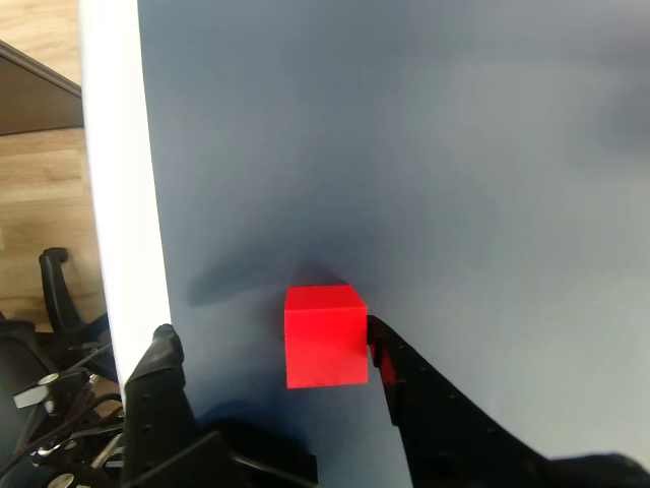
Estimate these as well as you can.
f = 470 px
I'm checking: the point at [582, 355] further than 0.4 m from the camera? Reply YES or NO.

NO

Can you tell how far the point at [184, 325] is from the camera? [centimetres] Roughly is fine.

Roughly 19 cm.

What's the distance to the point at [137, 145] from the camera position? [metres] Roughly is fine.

Looks like 0.18 m.

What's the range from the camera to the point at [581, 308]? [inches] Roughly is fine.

It's roughly 8 in from the lens.

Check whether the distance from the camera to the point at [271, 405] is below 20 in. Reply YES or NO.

YES

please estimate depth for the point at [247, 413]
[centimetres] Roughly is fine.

I'd estimate 19 cm.

